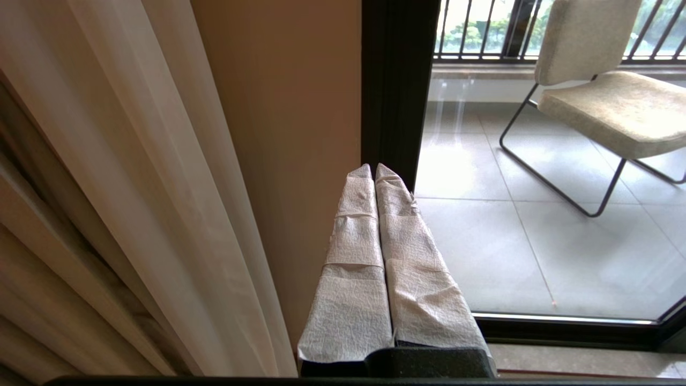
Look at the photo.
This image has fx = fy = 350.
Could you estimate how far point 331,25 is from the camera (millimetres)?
406 mm

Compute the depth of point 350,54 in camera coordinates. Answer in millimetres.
431 mm

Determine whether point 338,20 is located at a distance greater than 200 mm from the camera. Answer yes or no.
yes

